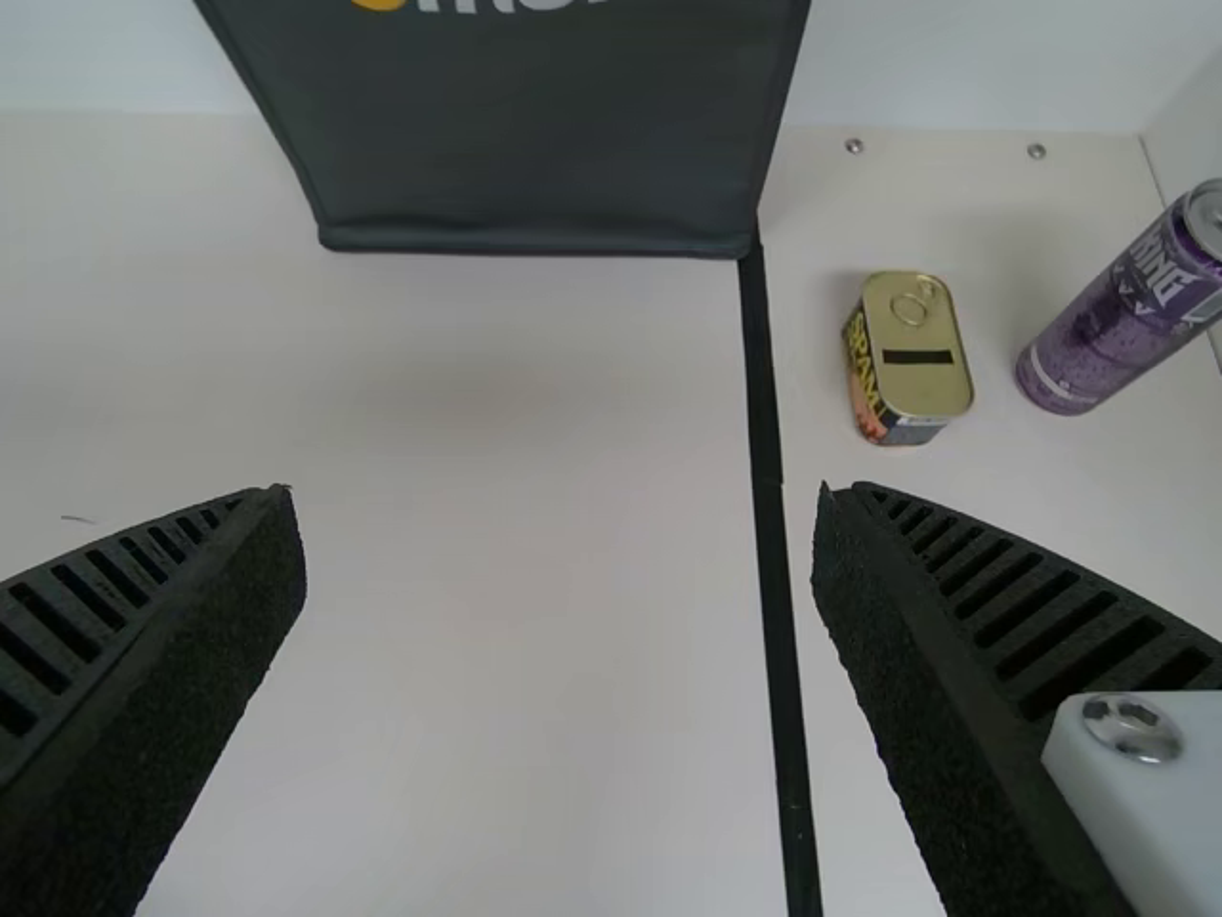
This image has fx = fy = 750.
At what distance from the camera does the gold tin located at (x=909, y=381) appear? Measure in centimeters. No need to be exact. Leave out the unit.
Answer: 44
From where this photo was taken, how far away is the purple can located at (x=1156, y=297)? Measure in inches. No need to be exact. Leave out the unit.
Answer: 15
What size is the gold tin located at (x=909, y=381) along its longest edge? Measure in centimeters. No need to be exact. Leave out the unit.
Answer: 11
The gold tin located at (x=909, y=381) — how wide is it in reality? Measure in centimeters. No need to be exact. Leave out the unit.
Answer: 7
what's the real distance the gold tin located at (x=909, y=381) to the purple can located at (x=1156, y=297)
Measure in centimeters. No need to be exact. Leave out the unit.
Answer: 13
